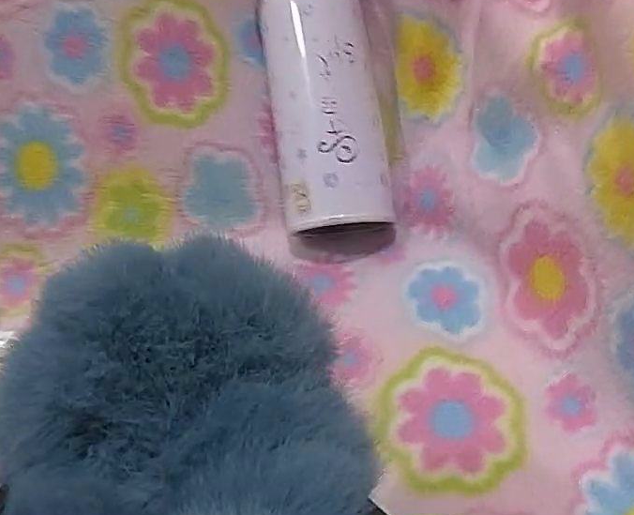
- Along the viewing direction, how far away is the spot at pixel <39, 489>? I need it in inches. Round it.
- ~4in.
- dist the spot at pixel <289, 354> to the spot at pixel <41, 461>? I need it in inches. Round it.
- ~2in.
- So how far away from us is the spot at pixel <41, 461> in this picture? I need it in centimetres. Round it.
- ~10cm.
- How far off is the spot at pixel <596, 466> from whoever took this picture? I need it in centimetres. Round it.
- ~27cm.
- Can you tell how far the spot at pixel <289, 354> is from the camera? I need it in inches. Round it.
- ~5in.
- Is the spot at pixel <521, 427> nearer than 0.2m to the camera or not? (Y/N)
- N.
